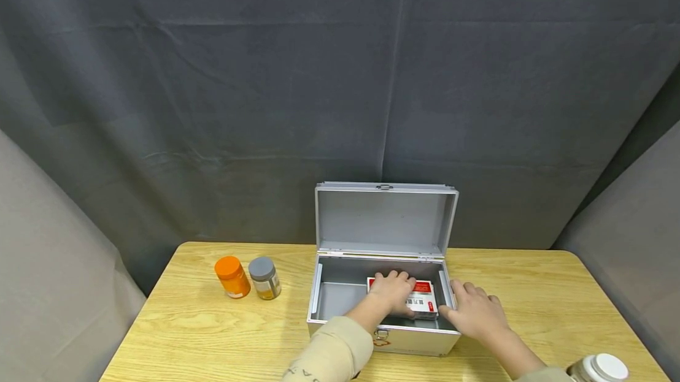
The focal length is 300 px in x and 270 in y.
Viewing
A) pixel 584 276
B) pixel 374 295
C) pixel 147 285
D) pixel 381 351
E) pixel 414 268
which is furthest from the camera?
pixel 147 285

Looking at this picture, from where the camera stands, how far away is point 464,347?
54.8 cm

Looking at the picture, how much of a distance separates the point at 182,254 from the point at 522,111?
824mm

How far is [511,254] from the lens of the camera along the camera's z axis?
0.740 m

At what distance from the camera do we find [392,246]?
2.005 feet

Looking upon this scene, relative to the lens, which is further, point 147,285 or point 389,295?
point 147,285

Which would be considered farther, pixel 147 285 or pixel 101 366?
pixel 147 285

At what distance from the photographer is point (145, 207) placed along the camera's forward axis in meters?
0.665

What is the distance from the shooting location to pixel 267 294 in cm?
62.7

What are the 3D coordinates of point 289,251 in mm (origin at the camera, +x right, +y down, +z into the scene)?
(-131, 174, 757)

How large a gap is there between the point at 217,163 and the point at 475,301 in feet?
1.824

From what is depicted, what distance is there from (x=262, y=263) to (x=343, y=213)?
201mm

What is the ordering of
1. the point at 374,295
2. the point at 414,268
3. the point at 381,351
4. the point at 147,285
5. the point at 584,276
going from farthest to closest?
the point at 147,285 → the point at 584,276 → the point at 414,268 → the point at 381,351 → the point at 374,295

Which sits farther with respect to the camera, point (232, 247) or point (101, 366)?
point (232, 247)

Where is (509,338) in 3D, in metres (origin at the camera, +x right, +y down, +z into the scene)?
(0.235, 0.228, 0.421)

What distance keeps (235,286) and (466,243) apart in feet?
1.808

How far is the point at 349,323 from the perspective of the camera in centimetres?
39.6

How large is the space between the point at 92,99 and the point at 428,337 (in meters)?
0.744

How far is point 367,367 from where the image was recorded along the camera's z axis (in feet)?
1.754

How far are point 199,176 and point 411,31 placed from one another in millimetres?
503

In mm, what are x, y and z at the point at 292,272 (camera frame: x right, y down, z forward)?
(-115, 218, 707)

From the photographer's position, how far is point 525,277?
689 millimetres

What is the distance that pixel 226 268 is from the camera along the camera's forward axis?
0.595 meters
